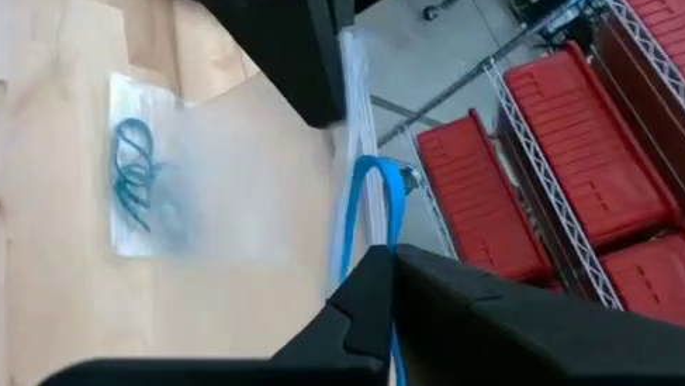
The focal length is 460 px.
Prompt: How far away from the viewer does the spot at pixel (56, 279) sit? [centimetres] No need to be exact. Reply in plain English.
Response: The spot at pixel (56, 279) sits 28 centimetres from the camera.

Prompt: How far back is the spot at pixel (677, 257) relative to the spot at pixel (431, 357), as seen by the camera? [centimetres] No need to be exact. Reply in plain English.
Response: With the spot at pixel (431, 357) set to zero depth, the spot at pixel (677, 257) sits at 94 centimetres.

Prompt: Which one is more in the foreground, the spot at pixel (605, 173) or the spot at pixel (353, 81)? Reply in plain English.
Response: In the comparison between the spot at pixel (605, 173) and the spot at pixel (353, 81), the closer to the camera is the spot at pixel (353, 81).

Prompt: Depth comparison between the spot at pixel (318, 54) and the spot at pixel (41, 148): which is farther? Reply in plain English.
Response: Comparing the spot at pixel (318, 54) with the spot at pixel (41, 148), the object at greater depth is the spot at pixel (41, 148).

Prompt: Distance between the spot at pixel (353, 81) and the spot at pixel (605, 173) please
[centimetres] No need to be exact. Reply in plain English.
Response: The real-world distance between the spot at pixel (353, 81) and the spot at pixel (605, 173) is approximately 118 centimetres.

